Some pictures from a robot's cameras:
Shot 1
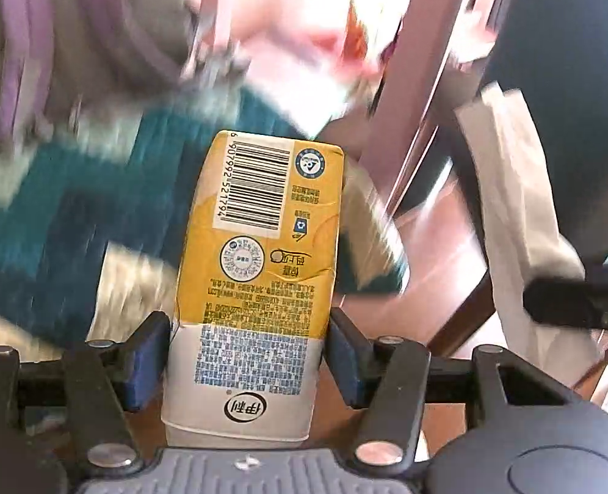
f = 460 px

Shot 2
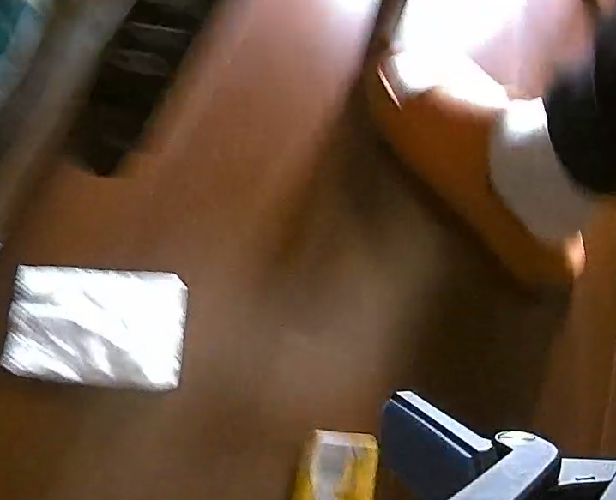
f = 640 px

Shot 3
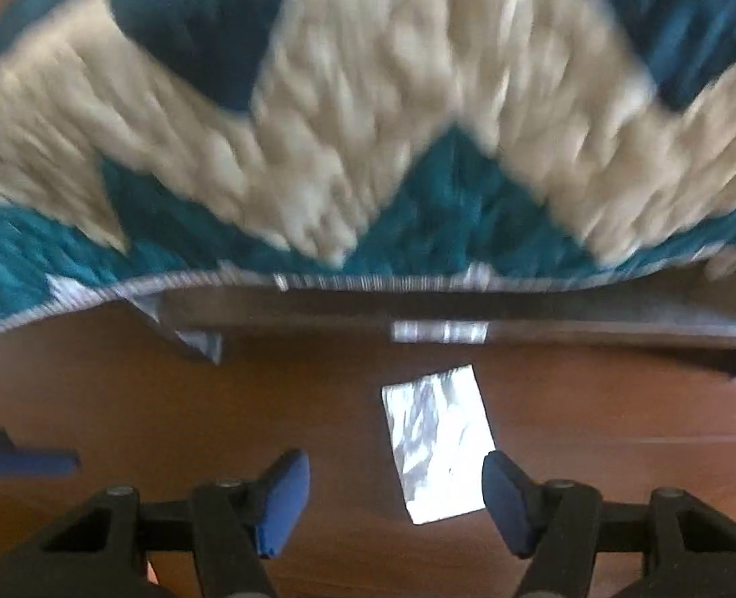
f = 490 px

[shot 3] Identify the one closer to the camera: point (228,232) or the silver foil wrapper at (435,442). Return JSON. {"value": "point (228,232)"}
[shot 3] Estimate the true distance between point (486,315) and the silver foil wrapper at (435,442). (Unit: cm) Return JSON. {"value_cm": 13.8}
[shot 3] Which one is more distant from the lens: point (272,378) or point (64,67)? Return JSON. {"value": "point (272,378)"}
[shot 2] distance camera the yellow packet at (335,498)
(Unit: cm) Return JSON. {"value_cm": 40.2}
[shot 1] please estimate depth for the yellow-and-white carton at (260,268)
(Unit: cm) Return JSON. {"value_cm": 12.6}
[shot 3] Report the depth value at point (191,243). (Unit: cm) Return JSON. {"value_cm": 25.1}
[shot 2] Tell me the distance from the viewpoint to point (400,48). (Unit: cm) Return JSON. {"value_cm": 58.1}
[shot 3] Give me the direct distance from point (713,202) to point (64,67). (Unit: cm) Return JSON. {"value_cm": 26.6}
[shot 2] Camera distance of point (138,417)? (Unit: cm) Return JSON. {"value_cm": 44.8}
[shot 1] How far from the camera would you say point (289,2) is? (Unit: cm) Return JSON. {"value_cm": 91.5}
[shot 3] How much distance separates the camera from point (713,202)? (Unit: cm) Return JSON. {"value_cm": 16.7}
